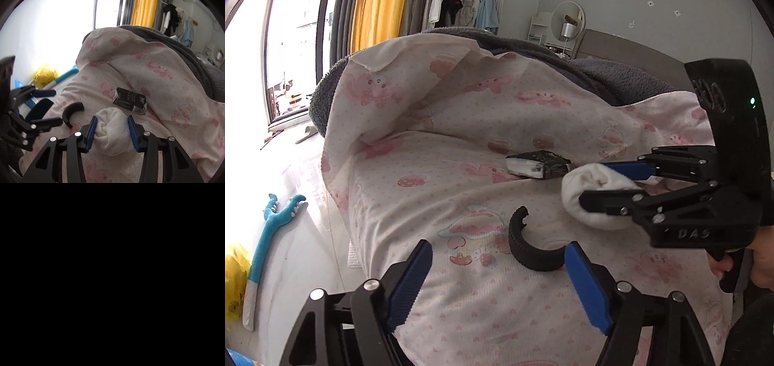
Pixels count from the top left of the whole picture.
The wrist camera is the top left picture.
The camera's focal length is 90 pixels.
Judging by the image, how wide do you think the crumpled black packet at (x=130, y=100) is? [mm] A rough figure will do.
Roughly 71 mm.
